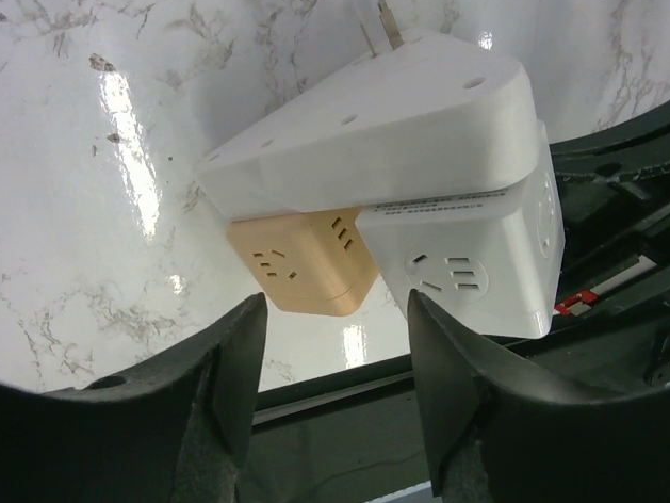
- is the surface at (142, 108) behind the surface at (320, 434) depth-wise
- No.
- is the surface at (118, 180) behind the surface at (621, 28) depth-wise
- No.
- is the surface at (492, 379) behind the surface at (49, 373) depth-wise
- No.
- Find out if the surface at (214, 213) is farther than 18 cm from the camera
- Yes.
